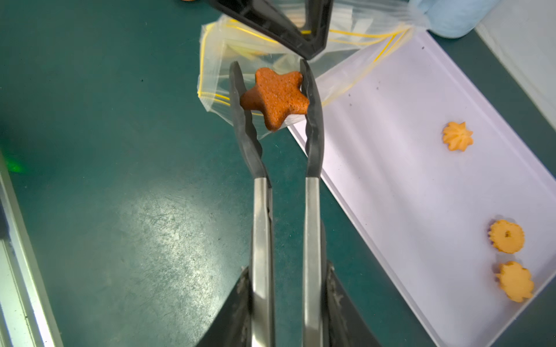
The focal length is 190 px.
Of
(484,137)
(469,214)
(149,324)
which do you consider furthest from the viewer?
(484,137)

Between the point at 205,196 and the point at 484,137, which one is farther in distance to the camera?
the point at 484,137

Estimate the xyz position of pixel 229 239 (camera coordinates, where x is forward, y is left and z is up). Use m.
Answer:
(0.255, 0.072, -0.085)

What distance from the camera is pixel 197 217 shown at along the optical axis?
0.26 m

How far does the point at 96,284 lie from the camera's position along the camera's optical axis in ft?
0.79

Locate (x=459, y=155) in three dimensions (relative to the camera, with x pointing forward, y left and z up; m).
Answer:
(0.290, -0.259, 0.019)

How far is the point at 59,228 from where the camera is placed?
0.25 metres

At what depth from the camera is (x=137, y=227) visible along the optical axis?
25.4cm

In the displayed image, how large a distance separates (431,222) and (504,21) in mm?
334

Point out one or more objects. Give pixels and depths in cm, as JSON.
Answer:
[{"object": "tray", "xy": [406, 180], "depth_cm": 27.8}]

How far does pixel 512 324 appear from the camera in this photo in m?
0.25

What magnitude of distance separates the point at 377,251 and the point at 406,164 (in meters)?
0.12

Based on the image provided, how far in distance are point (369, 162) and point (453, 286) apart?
0.18 meters

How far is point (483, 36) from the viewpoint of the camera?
0.34 meters

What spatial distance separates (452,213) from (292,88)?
29.4 cm

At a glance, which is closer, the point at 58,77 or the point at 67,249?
the point at 67,249

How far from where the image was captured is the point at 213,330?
0.218 ft

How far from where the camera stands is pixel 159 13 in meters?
0.32
